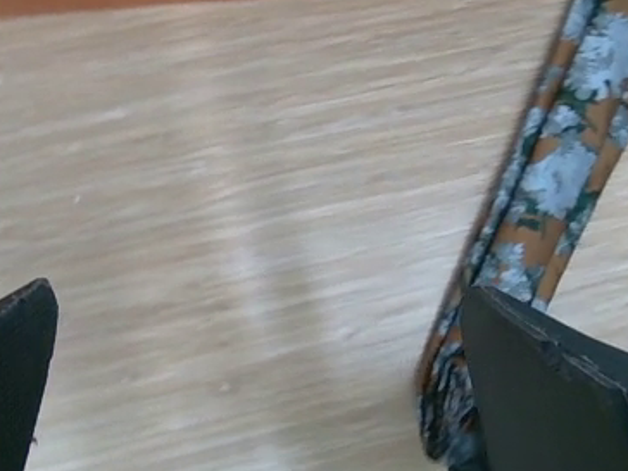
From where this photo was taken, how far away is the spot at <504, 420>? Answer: 5.1 in
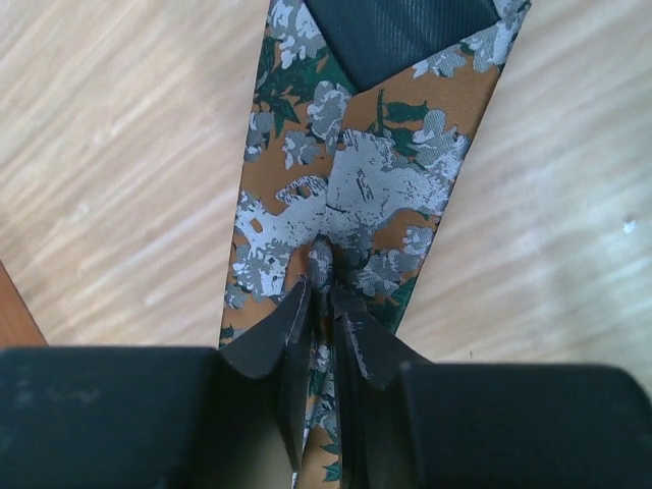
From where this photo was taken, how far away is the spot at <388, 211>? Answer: 5.3 in
